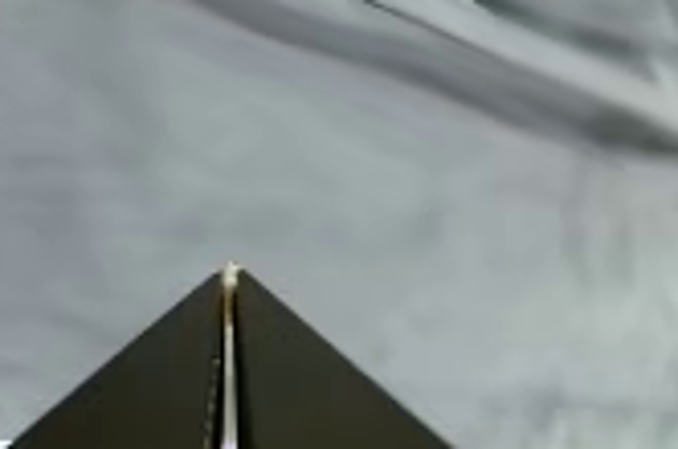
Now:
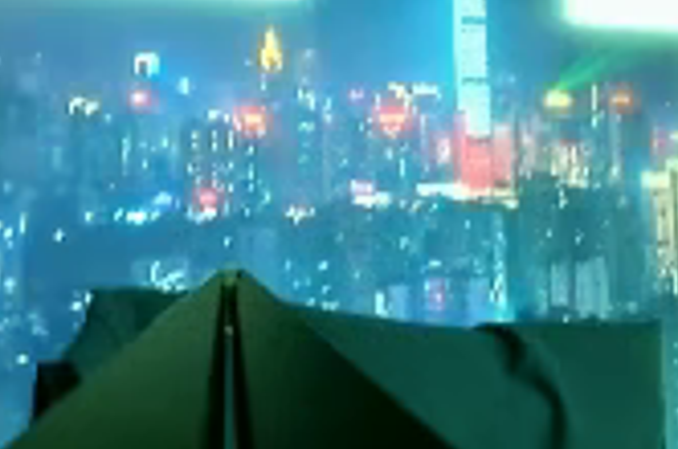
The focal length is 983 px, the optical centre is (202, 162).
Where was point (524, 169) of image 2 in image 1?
out of view
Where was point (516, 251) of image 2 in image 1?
out of view
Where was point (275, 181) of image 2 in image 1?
out of view
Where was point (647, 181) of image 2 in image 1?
out of view
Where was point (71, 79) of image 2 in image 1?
out of view
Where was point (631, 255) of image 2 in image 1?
out of view
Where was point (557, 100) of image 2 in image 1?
out of view
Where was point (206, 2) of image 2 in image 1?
out of view
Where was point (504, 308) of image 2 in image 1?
out of view
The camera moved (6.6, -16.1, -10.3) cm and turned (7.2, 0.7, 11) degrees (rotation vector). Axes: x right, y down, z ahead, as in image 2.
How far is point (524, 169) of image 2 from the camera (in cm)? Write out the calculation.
Same point in image 1: out of view, so can't triangulate
Depth by eye ~ 55.6 cm
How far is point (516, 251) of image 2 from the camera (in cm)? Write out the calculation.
Same point in image 1: out of view, so can't triangulate
Depth by eye ~ 55.1 cm
